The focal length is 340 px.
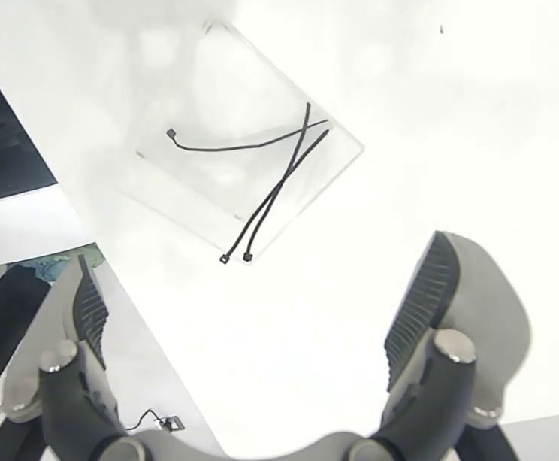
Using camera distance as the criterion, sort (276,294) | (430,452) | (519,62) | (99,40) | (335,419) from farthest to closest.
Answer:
(335,419)
(276,294)
(519,62)
(99,40)
(430,452)

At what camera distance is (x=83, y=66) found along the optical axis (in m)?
0.165

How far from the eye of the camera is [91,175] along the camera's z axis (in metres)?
0.197

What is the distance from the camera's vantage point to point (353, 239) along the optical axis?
0.249 meters

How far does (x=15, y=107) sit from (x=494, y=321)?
0.230 m

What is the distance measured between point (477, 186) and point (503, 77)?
0.068m

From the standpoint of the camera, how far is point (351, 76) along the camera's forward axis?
0.187 m

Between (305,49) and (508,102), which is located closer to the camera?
(305,49)

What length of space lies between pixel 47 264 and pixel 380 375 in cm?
92.3

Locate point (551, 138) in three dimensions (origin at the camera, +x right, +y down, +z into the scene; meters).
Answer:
(0.166, -0.057, 0.223)

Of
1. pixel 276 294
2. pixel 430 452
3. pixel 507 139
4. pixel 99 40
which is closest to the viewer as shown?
pixel 430 452

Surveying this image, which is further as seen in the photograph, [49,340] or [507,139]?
[507,139]

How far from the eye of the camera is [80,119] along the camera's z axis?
0.586 feet

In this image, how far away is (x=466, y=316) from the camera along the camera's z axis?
3.19 inches

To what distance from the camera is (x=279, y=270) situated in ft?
0.841

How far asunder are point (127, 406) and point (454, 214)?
5.482 ft

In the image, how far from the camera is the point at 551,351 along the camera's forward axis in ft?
1.144

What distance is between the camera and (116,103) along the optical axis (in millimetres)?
177

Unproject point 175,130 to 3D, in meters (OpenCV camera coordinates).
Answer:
(-0.061, -0.058, 0.190)

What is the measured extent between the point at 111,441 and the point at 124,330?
51.84 inches

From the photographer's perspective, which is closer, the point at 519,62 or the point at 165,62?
the point at 165,62

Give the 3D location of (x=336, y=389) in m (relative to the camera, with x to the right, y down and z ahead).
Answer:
(0.057, 0.166, 0.352)

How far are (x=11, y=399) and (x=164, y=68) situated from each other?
0.523ft
